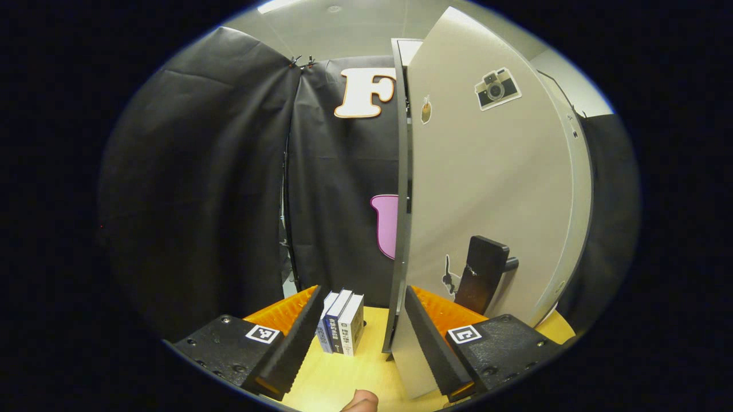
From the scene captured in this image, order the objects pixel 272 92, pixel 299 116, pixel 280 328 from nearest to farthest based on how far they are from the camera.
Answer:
pixel 280 328 < pixel 272 92 < pixel 299 116

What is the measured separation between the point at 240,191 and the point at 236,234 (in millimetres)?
158

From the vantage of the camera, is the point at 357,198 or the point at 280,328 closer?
the point at 280,328

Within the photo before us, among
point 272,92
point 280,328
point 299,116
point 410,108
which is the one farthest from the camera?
point 299,116

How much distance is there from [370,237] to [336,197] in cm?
21.1

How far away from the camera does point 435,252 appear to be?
222 mm

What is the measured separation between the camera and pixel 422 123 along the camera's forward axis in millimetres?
240

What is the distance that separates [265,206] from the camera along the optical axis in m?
0.581

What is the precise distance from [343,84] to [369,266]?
85.0cm

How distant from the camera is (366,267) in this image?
69.1 centimetres

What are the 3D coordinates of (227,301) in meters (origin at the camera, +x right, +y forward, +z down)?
(-0.483, 0.423, 0.367)

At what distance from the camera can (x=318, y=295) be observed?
126 millimetres

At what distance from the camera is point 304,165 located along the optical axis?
643mm

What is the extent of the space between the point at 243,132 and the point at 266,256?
0.500 meters

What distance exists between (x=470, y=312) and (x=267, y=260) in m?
0.678

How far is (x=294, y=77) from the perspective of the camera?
56.6cm

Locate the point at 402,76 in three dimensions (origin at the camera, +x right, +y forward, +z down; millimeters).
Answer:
(72, 262, -293)

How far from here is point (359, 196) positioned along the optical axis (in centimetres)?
65.6

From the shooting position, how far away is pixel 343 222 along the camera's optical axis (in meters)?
0.675

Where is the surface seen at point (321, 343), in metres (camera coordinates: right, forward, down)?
(-0.139, 0.416, 0.480)

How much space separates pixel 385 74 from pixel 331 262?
0.902 metres

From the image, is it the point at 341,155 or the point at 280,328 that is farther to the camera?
the point at 341,155

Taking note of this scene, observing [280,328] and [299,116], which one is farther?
[299,116]
